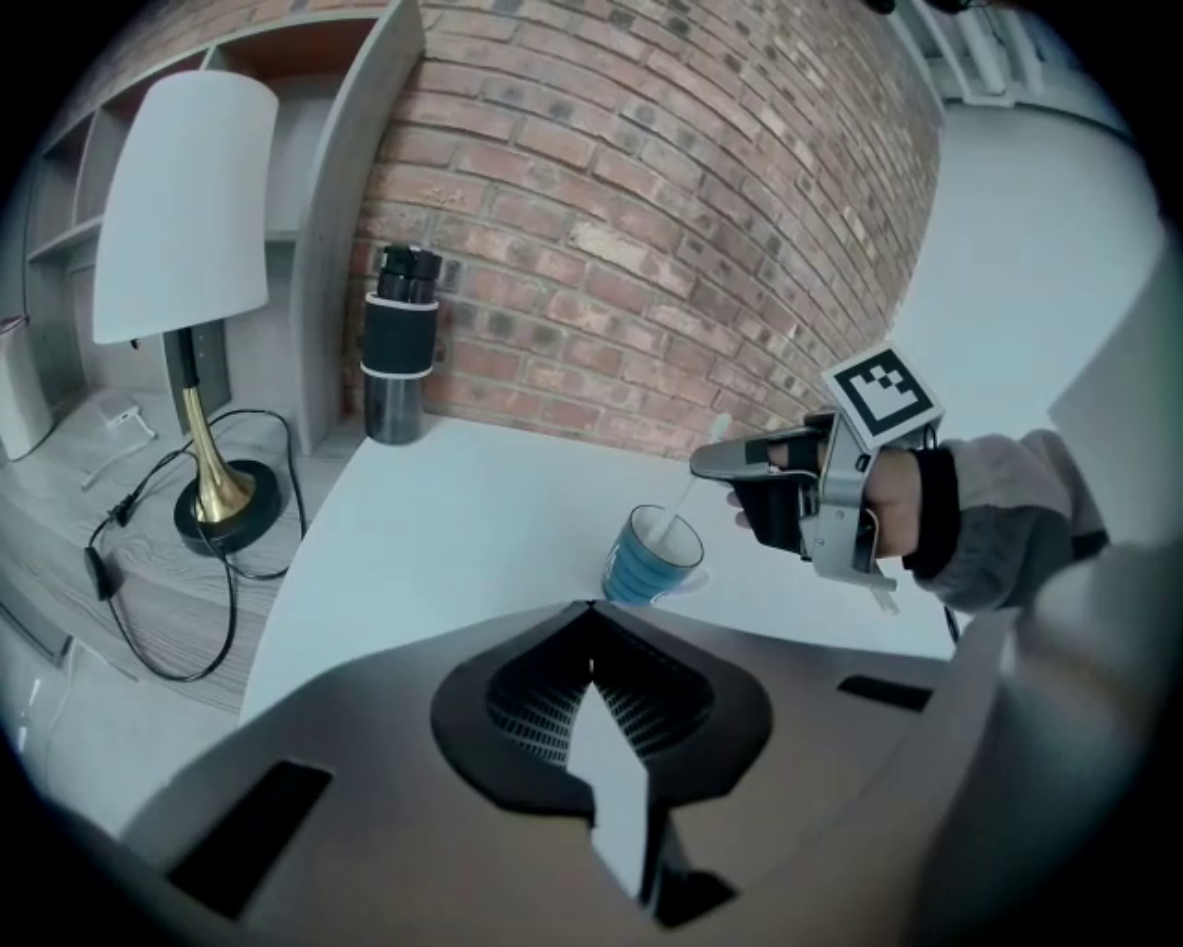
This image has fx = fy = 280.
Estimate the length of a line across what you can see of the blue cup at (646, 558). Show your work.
Real size ≈ 7.2 cm
Opposite edges: (614, 542), (689, 579)
Apparent size = √((689 − 614)² + (579 − 542)²) = 84 px
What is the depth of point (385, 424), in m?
0.32
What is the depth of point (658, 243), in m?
0.37
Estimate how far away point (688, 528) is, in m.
0.26
